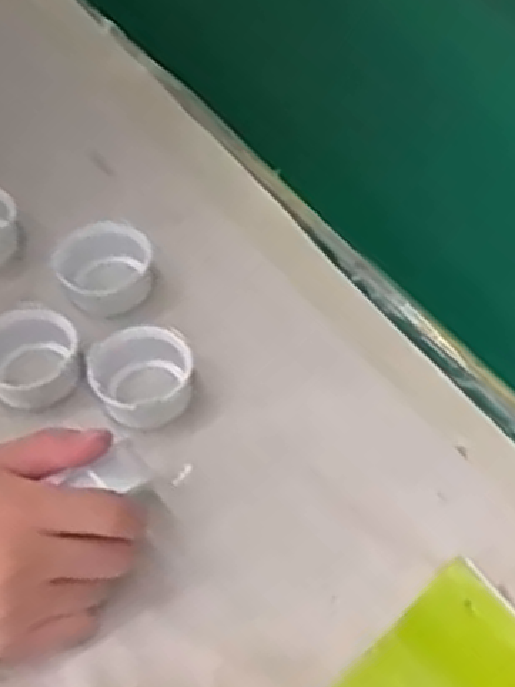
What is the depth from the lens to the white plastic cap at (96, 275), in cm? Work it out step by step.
Edge pixels: (52, 268), (153, 268)
Real span across the line of sight ≈ 6.0 cm
Span in pixels = 153 − 52 = 101 px
Focal length ≈ 1080 px
Distance from the camera = focal length × real span / span in pixels = 1080 × 6.0 / 101 = 64.2 cm
